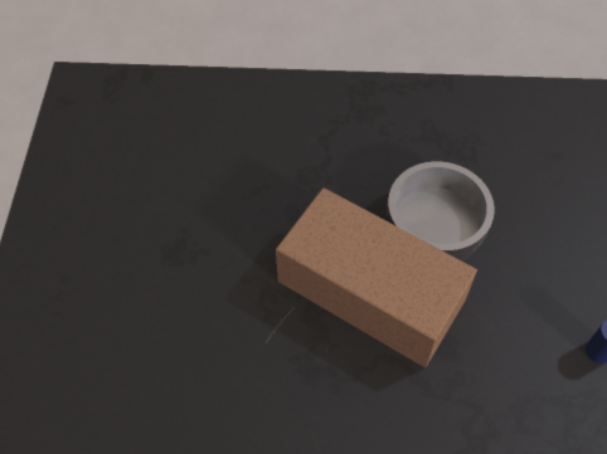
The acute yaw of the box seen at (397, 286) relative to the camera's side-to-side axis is 33 degrees.
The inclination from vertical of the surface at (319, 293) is 0 degrees.
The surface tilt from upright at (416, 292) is 90 degrees.
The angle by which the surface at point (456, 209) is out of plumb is 90 degrees.
